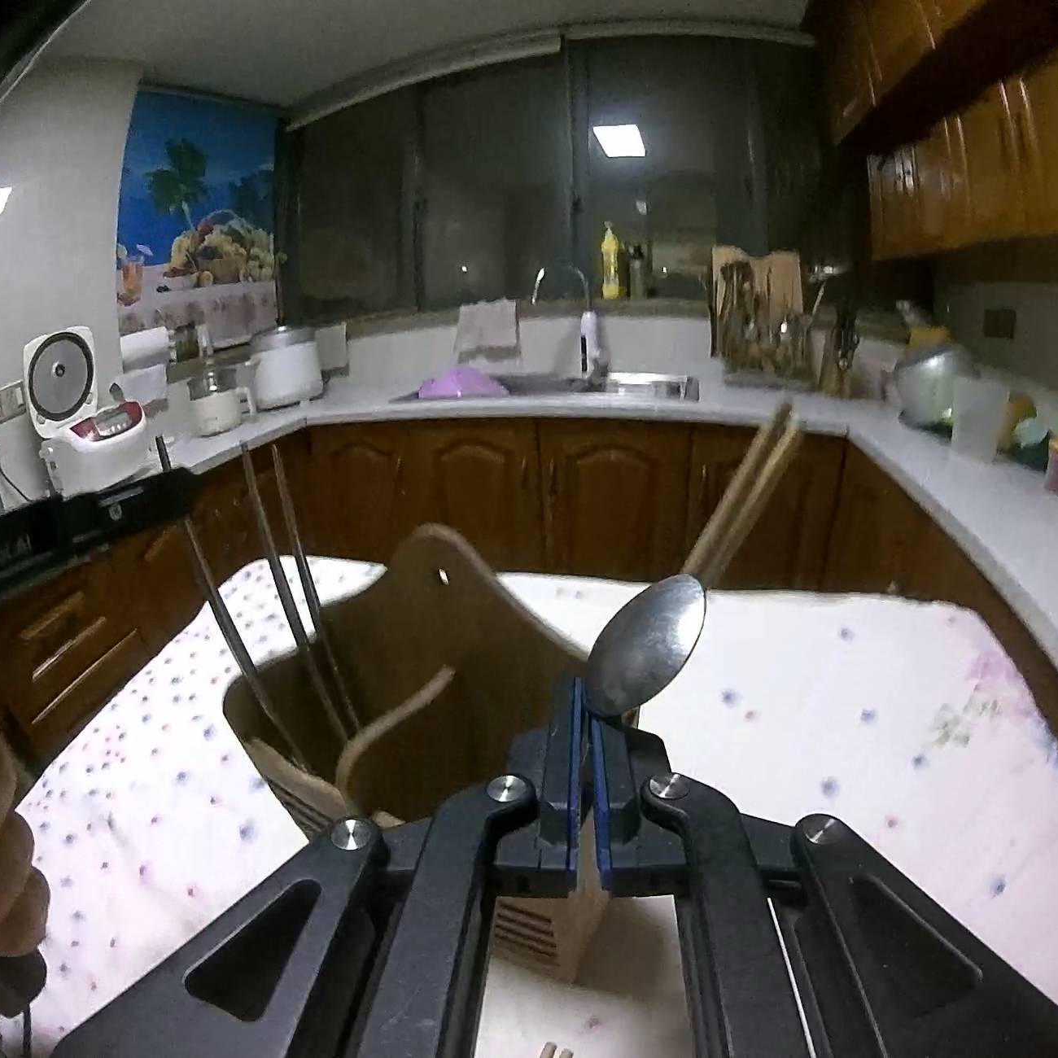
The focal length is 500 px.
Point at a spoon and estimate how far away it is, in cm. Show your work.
Position in the image: (641, 652)
Opposite edges: (587, 704), (702, 588)
Span in pixels = sqrt((702 - 587)**2 + (704 - 588)**2) = 163 px
True span ~ 3.7 cm
Distance = focal length * true span / span in pixels = 500 * 3.7 / 163 = 11.3 cm
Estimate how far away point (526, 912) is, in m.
0.130
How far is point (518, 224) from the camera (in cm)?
154.0
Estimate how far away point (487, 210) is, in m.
1.537
